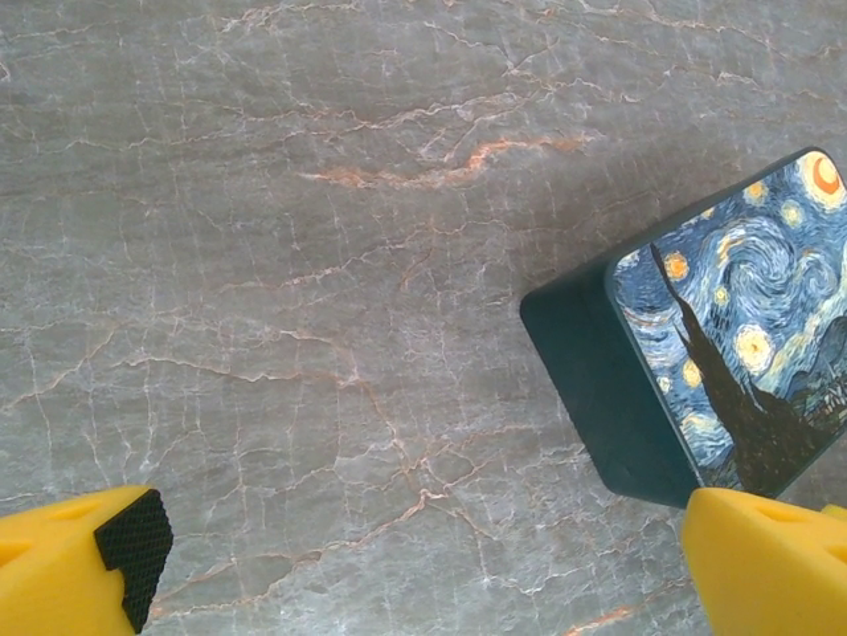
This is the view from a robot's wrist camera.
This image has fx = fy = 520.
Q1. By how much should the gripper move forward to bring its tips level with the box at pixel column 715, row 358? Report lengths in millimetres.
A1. 130

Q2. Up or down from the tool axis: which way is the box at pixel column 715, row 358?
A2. down

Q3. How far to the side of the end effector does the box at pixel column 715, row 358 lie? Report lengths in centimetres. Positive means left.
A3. -12.8

